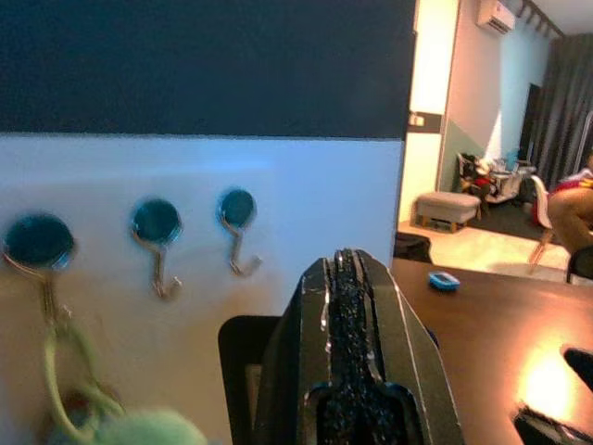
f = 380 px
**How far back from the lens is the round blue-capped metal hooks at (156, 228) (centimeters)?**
13.6

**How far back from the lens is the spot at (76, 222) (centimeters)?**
11.7

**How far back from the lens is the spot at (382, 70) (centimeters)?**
23.3

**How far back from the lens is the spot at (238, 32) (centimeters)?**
15.6

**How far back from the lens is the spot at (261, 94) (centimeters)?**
16.9

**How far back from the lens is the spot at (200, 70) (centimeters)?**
14.5

